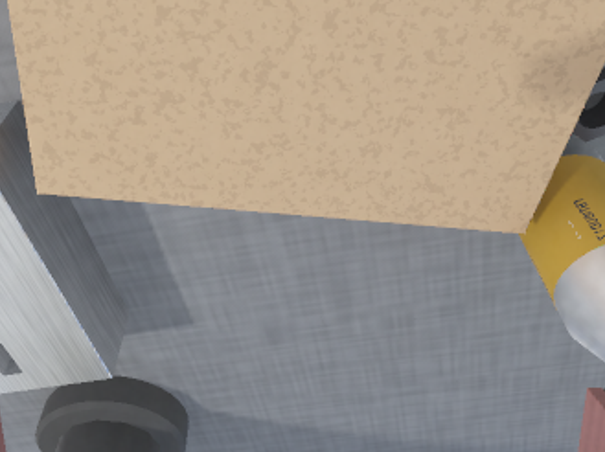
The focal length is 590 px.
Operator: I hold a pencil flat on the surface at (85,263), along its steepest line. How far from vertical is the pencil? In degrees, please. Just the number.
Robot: 0
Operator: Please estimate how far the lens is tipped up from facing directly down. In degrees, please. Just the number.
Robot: 41
